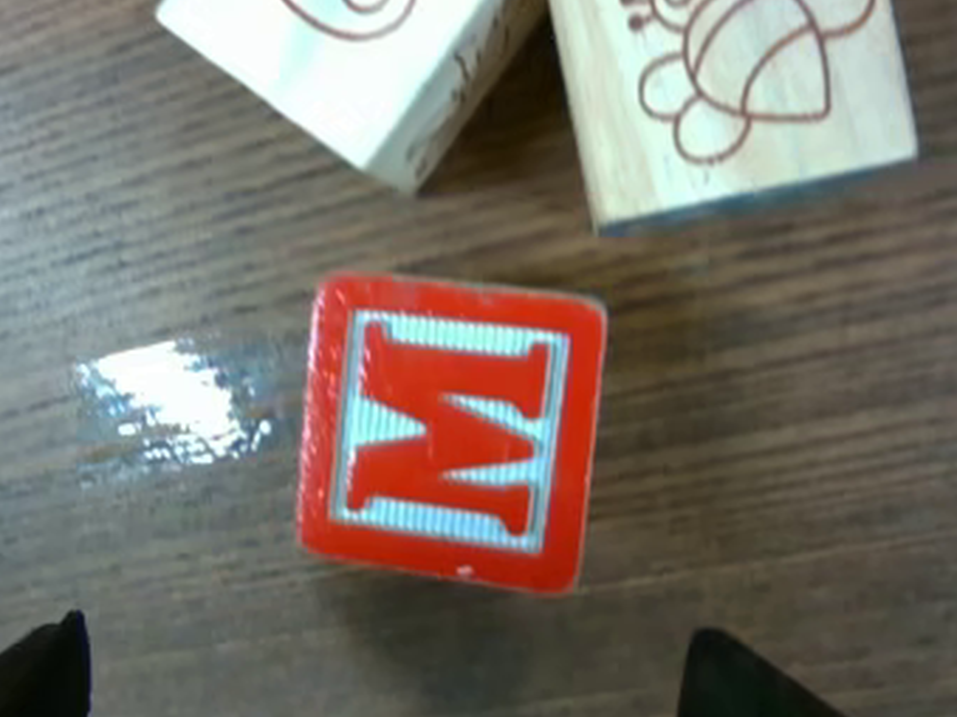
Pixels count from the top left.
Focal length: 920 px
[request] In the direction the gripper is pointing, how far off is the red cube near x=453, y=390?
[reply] 1.1 centimetres
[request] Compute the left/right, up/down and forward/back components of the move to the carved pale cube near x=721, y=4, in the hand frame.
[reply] right by 3.2 centimetres; up by 6.4 centimetres; forward by 2.0 centimetres
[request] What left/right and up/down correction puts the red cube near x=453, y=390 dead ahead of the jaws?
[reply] right by 0.7 centimetres; up by 2.7 centimetres
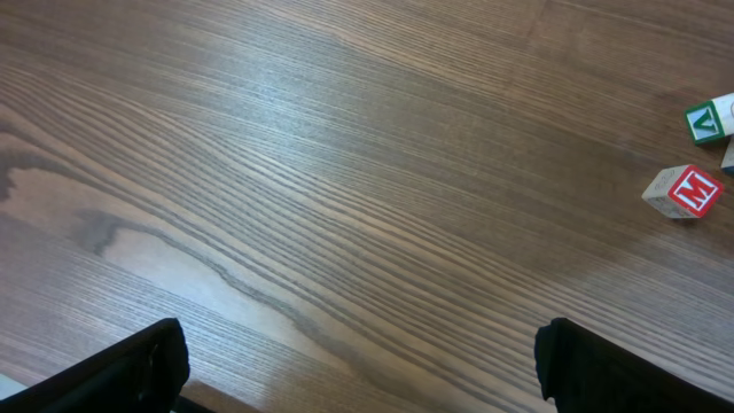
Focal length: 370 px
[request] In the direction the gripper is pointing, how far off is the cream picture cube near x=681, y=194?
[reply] 18.2 centimetres
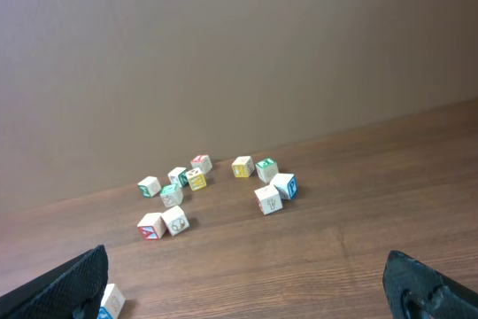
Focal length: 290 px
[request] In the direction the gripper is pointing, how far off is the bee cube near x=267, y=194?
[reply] 29.3 centimetres
